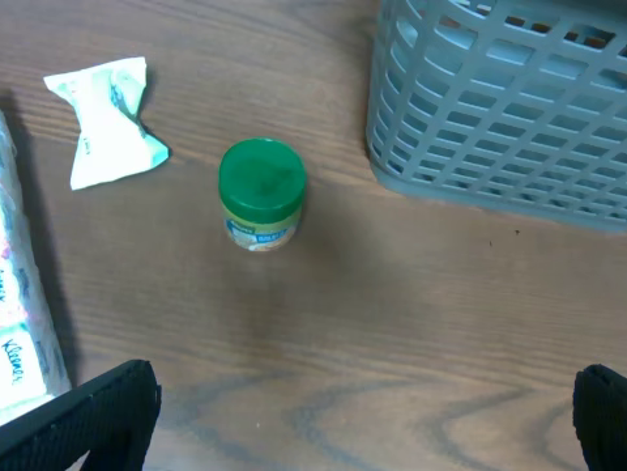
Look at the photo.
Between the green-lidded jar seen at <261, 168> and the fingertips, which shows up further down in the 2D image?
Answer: the fingertips
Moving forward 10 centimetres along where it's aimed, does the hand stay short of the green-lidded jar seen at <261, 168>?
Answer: yep
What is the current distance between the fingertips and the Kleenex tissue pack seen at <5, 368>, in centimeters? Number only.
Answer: 27.8
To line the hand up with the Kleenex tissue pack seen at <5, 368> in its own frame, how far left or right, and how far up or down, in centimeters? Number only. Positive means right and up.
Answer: [-22.1, -11.4]
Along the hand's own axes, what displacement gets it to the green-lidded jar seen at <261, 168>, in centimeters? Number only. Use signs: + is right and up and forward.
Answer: [-8.0, -2.4, 24.5]
